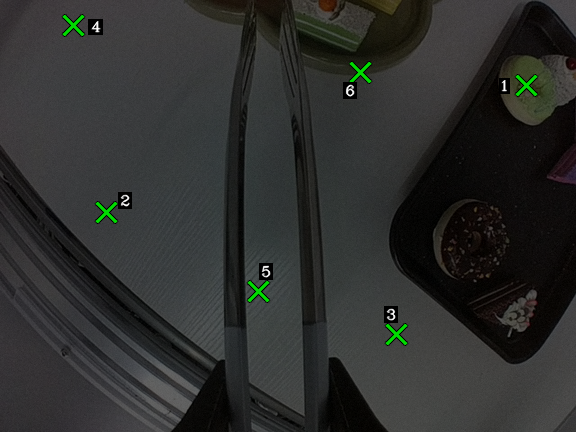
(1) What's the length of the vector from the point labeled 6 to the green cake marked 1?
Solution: It's about 15.5 centimeters.
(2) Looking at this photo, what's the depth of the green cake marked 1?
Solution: The green cake marked 1 sits about 19.5 centimeters away.
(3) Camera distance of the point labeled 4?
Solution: I'd say 22.7 centimeters.
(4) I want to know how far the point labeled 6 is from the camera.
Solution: Close to 22.6 centimeters.
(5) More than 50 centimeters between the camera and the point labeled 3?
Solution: No
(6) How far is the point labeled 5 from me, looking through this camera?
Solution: 25.0 centimeters or so.
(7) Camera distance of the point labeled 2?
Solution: I'd estimate 24.6 centimeters.
